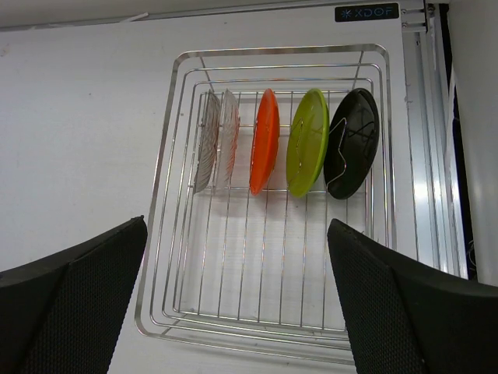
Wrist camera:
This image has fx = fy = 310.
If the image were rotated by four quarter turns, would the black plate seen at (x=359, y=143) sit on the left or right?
right
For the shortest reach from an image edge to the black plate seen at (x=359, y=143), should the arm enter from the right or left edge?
right
